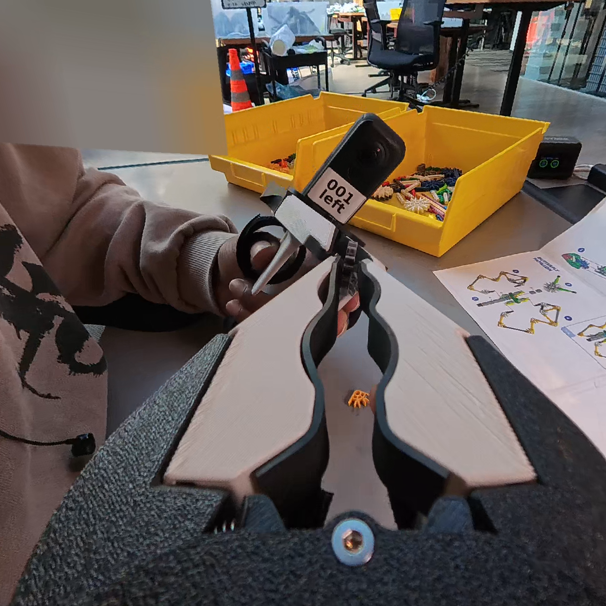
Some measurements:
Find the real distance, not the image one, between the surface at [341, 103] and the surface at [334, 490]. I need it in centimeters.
72.5 cm
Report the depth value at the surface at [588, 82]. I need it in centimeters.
409.5 cm
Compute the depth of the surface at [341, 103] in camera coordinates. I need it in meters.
0.742 m
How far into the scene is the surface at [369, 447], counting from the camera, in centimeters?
25.7 cm
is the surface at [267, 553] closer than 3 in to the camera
yep
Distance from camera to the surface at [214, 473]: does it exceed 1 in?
yep
